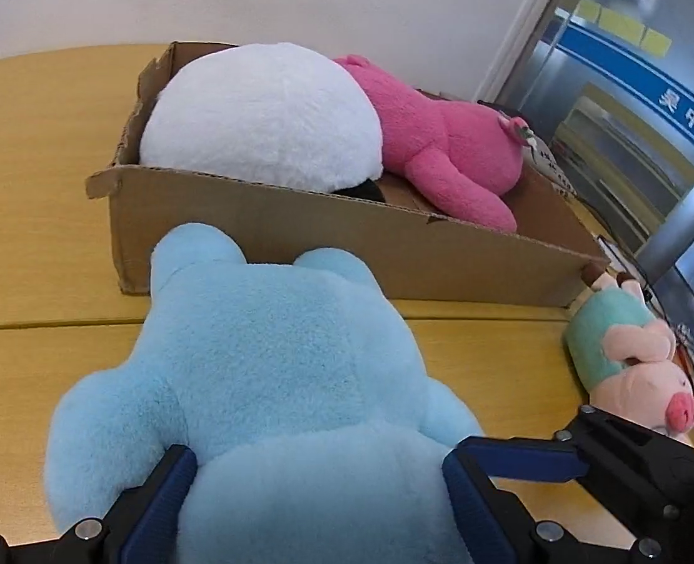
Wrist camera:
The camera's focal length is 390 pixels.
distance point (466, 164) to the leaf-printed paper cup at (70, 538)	Not in view
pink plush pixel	(449, 158)
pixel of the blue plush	(293, 433)
